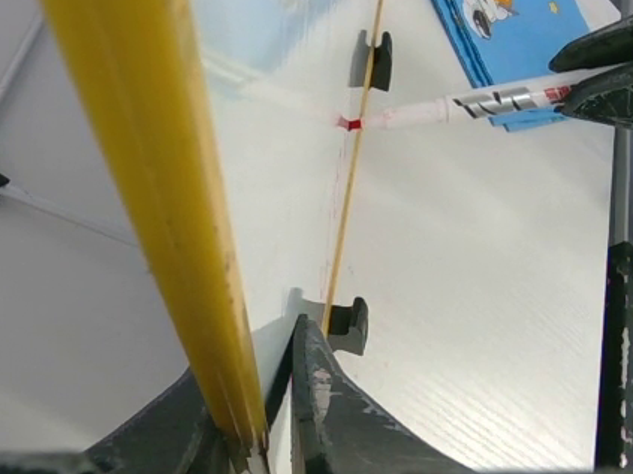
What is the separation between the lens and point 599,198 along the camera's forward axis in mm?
493

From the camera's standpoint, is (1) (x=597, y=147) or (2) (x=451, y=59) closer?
(2) (x=451, y=59)

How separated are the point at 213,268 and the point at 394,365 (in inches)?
9.84

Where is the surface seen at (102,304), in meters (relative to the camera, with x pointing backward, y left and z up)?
(-0.229, 0.078, -0.025)

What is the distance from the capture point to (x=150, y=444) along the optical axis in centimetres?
7.7

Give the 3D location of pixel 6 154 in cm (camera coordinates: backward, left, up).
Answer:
(-22.9, 11.4, 3.0)

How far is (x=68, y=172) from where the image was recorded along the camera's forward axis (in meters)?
0.241

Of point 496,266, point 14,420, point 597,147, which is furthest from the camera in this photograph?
point 597,147

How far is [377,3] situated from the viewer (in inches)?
16.06

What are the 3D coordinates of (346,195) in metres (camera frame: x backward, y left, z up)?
(-0.325, -0.014, 0.021)

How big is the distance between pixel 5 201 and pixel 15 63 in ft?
0.192

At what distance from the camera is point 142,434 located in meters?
0.082

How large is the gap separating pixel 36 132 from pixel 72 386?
3.86 inches

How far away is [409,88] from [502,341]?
15.8 cm

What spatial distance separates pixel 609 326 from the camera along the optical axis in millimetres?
439

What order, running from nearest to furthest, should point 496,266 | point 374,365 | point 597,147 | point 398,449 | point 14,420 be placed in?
point 398,449, point 14,420, point 374,365, point 496,266, point 597,147

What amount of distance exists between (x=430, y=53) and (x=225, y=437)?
0.379 meters

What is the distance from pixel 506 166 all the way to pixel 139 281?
0.907 ft

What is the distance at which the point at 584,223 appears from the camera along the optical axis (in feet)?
1.528

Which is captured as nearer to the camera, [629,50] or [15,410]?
[15,410]

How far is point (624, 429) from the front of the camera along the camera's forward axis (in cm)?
39.5

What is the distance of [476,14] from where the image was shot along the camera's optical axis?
1.543 ft

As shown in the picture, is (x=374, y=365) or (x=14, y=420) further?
(x=374, y=365)
